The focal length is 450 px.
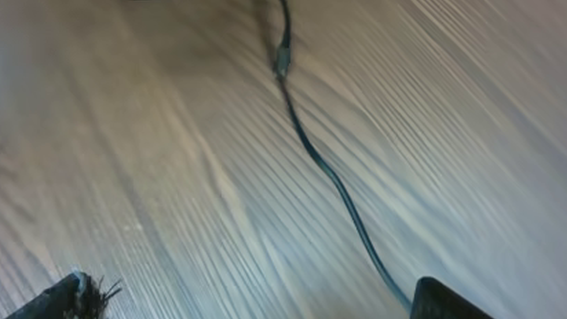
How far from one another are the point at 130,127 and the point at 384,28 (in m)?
0.24

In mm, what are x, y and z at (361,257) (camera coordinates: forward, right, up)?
(335, 57, -72)

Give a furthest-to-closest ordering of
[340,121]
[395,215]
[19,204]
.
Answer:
[19,204]
[340,121]
[395,215]

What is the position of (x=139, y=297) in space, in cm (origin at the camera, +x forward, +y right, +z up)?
(35.3, -11.4, -10.9)

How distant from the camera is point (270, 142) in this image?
36.7 centimetres

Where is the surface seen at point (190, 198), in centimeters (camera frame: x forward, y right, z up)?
(36.6, -7.6, -3.2)

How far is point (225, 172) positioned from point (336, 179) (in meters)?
0.09

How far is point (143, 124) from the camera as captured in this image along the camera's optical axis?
387mm

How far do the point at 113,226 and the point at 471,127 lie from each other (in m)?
0.30

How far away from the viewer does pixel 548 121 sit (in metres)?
0.34

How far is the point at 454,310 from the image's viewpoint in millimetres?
80

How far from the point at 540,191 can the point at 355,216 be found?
13.2 centimetres

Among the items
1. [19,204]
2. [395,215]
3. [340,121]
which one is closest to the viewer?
[395,215]

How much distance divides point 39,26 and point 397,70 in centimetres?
35.1

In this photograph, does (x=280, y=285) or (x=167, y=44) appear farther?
(x=167, y=44)

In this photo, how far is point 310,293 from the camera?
335 mm

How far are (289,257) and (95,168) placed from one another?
18.7 centimetres

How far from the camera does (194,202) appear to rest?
0.36 m

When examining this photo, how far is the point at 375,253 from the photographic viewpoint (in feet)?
1.10

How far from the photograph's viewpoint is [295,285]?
338 millimetres

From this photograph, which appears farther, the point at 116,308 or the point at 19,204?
the point at 19,204

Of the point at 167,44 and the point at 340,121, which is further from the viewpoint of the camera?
the point at 167,44

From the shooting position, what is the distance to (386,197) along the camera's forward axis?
34.3cm
